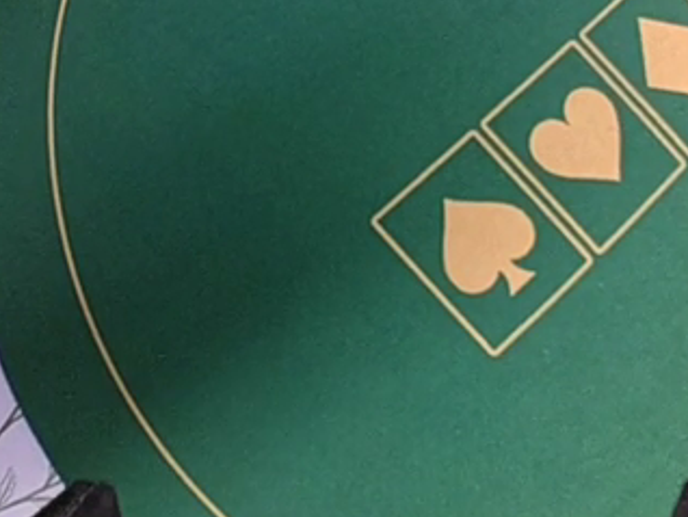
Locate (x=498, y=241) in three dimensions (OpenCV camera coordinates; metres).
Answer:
(0.046, -0.005, 0.219)

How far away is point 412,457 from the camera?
0.217m

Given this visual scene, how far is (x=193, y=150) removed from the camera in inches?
8.81

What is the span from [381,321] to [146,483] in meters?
0.090

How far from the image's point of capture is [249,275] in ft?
0.727

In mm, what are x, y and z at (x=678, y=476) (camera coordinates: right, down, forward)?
(105, 73, 214)

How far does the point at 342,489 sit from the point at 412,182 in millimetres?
96

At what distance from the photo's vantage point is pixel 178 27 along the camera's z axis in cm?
22.6

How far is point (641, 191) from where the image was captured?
0.218 m

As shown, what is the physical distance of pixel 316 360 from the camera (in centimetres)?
22.0

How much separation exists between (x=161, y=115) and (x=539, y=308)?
0.431ft

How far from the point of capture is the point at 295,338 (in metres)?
0.220

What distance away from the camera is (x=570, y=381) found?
217 millimetres

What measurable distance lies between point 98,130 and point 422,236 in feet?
0.354

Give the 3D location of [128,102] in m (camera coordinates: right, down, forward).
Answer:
(-0.069, -0.048, 0.225)

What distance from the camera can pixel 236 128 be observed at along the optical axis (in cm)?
22.4

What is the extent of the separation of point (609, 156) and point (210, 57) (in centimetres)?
13.0

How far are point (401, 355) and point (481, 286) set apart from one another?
32 millimetres
